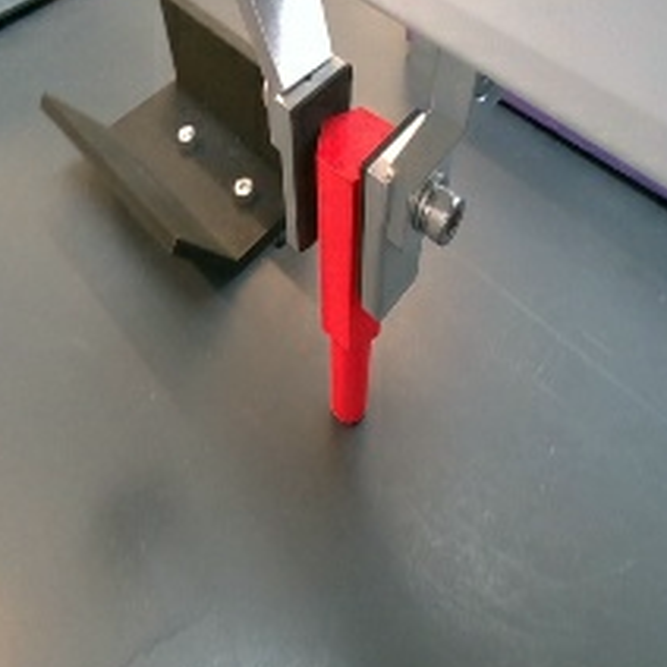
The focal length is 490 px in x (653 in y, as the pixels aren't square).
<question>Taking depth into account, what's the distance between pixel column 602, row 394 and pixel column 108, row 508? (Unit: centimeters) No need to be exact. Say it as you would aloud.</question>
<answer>Twenty-one centimetres.</answer>
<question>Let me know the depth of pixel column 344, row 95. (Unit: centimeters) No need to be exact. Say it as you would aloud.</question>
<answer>Fourteen centimetres.</answer>
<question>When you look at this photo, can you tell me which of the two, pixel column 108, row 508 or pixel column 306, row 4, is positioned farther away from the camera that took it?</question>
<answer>Pixel column 108, row 508.</answer>
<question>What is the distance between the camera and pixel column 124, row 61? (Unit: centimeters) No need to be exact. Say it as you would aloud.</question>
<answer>Thirty-three centimetres.</answer>
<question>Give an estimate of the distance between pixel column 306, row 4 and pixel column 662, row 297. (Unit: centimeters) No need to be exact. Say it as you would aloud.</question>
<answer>Twenty centimetres.</answer>
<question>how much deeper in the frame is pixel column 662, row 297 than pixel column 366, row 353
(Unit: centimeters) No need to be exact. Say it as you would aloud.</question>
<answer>Five centimetres.</answer>
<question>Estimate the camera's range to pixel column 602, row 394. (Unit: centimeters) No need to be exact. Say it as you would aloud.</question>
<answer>Twenty-one centimetres.</answer>
